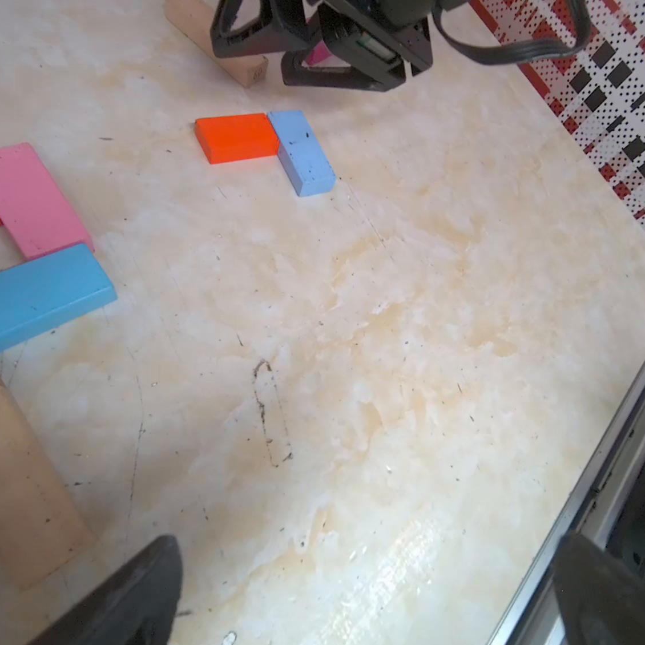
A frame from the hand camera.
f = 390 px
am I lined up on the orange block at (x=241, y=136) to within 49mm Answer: Nope
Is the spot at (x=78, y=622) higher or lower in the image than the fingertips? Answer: The spot at (x=78, y=622) is lower in the image.
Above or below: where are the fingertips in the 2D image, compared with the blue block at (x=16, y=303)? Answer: The fingertips appear below the blue block at (x=16, y=303) in the 2D image.
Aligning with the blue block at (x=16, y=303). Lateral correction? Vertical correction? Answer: Needs 161mm left and 22mm up to point at the blue block at (x=16, y=303).
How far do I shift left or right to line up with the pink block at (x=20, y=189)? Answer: That's 174mm left.
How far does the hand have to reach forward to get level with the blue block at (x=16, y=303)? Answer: 102mm.
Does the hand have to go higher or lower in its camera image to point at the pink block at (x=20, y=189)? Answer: Up.
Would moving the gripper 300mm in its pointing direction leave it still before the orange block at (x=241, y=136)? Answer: Nope
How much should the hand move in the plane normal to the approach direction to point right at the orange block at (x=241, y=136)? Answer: In the gripper frame, pointing the fingers straight at the orange block at (x=241, y=136) calls for a shift of 86mm left and 85mm up.
